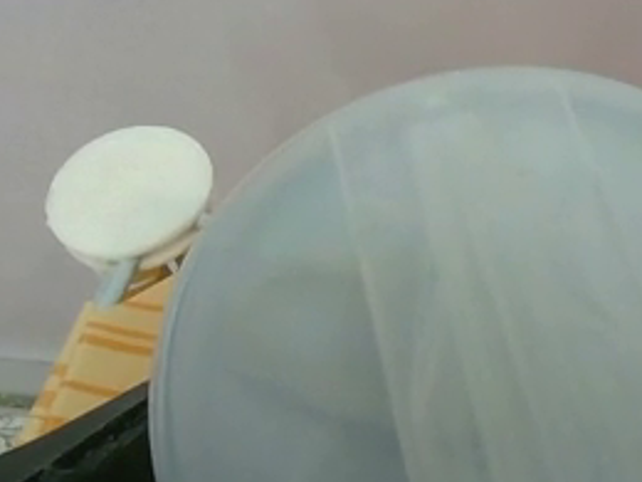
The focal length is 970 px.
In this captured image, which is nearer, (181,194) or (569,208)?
(569,208)

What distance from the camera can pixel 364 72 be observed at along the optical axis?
0.35 metres

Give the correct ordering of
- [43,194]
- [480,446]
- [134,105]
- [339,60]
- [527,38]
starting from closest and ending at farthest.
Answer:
[480,446] < [527,38] < [339,60] < [134,105] < [43,194]

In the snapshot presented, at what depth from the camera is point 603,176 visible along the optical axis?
0.10 metres

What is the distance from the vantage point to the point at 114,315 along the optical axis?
0.20 metres

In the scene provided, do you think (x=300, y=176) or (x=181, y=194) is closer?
(x=300, y=176)

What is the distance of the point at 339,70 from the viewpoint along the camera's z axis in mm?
349

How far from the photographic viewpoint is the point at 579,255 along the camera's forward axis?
9.7cm

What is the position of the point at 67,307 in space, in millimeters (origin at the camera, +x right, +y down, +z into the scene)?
(-127, 35, 531)

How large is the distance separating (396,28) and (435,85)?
0.23 m

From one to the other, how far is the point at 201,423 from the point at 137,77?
0.29 meters

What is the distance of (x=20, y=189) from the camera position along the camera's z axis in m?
0.45

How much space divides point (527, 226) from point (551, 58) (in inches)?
9.40

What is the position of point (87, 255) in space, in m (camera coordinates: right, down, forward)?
(-0.047, 0.003, 0.210)

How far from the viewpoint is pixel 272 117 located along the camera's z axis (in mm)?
377

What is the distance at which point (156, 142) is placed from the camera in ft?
0.74

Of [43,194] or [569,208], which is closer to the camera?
[569,208]

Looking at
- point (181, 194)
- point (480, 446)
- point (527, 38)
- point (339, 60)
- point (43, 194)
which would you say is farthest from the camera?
point (43, 194)

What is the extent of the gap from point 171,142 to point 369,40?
5.10 inches

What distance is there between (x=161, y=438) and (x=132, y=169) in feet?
0.42

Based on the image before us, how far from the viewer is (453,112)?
0.347 feet

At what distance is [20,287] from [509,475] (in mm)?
464

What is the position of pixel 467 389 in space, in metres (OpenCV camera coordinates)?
(0.014, 0.014, 0.093)
